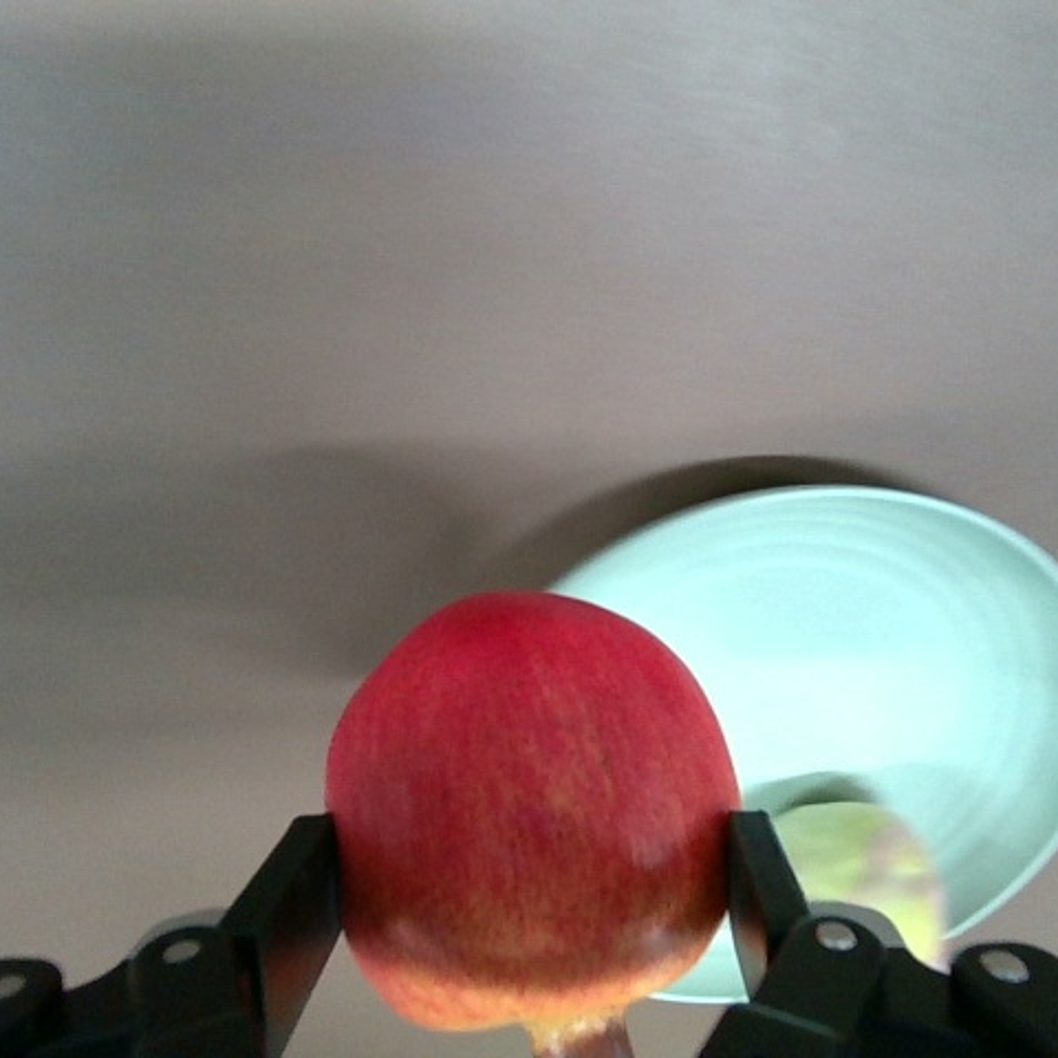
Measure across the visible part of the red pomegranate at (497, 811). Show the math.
Actual span ≈ 6.7 cm
Edges: (337, 833), (734, 779)
Span in the image = √((734 - 337)² + (833 - 779)²) = 401 px
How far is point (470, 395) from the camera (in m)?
0.24
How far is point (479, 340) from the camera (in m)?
0.23
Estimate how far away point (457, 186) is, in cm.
21.1
